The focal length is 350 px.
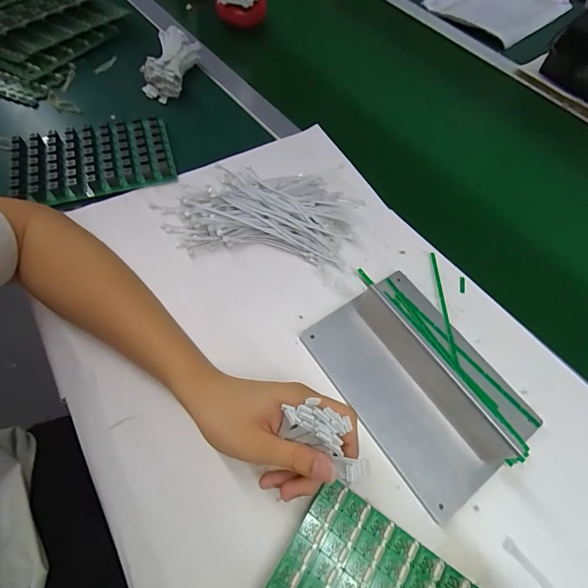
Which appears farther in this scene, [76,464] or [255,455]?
[76,464]

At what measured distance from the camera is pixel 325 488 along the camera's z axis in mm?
288

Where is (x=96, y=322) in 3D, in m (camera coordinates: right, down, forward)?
(-0.176, 0.026, 0.315)

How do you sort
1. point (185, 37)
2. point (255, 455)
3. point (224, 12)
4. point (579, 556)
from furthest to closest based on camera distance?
1. point (224, 12)
2. point (185, 37)
3. point (579, 556)
4. point (255, 455)

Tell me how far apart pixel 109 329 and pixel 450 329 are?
32.9cm

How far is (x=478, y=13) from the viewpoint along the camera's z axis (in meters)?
0.72

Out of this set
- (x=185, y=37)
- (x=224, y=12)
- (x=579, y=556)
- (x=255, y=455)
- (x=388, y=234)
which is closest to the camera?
(x=255, y=455)

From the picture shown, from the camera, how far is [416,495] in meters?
0.30

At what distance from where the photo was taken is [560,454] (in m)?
0.32

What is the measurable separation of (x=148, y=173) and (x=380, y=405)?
0.38 metres

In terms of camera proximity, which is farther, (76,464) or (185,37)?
(185,37)

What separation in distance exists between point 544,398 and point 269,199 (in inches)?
13.82

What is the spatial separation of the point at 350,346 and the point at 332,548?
0.17m

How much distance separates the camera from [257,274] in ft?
1.31

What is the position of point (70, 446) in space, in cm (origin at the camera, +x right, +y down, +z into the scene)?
(-29.1, 19.9, 46.0)

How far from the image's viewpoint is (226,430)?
26.5cm

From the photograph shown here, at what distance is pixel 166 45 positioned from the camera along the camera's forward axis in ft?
1.69

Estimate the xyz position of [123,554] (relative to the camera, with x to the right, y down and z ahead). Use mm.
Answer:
(-147, 224, 304)

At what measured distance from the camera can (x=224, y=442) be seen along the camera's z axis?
26.5cm

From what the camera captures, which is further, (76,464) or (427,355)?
(76,464)

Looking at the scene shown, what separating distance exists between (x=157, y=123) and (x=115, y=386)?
0.35 meters

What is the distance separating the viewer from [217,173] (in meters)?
0.43

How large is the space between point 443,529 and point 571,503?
119 mm
